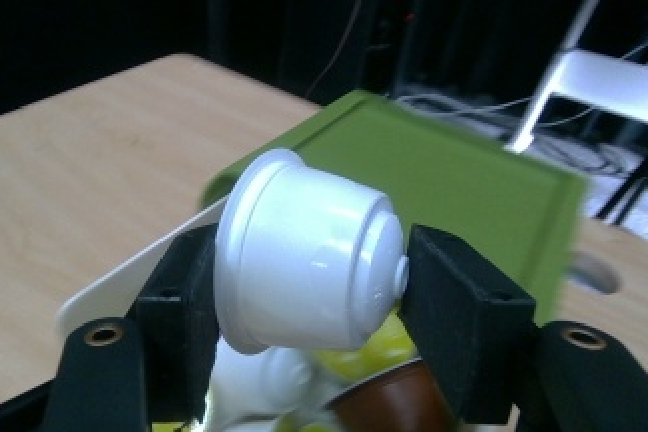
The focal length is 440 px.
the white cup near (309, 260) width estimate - 1.6 inches
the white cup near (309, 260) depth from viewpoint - 3.5 inches
